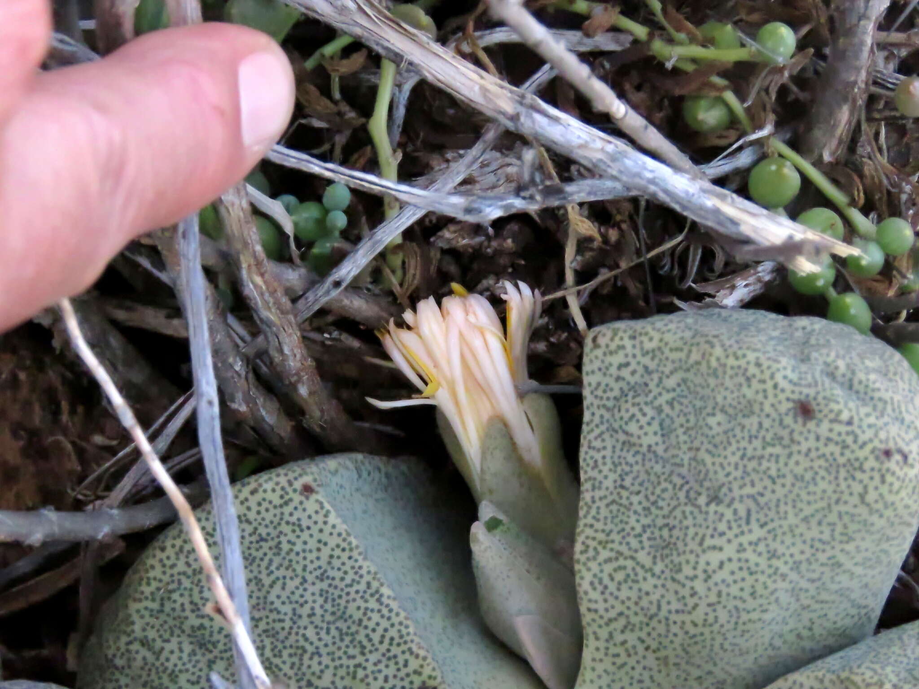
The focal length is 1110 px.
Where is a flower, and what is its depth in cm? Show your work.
Location: (469, 367)
Edges: (445, 298), (535, 468)
Size in the image = sqrt((535 - 445)^2 + (468 - 298)^2) = 192 px
Actual size: about 2.5 cm
Distance from the camera = focal length * actual size / size in the image = 1110 * 2.5 / 192 = 14.5 cm
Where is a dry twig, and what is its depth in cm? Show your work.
Location: (285, 332)
Edges: (222, 196), (340, 447)
Size in the image = sqrt((340 - 222)^2 + (447 - 196)^2) = 277 px
Actual size: about 3.5 cm
Distance from the camera = focal length * actual size / size in the image = 1110 * 3.5 / 277 = 14.0 cm
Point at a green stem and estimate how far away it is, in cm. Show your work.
Location: (383, 133)
Edges: (381, 60), (387, 218)
Size in the image = sqrt((387 - 381)^2 + (218 - 60)^2) = 158 px
Actual size: about 2.0 cm
Distance from the camera = focal length * actual size / size in the image = 1110 * 2.0 / 158 = 14.1 cm
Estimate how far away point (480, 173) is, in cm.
14.6
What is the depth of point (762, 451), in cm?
12.7
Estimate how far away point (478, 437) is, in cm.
14.6
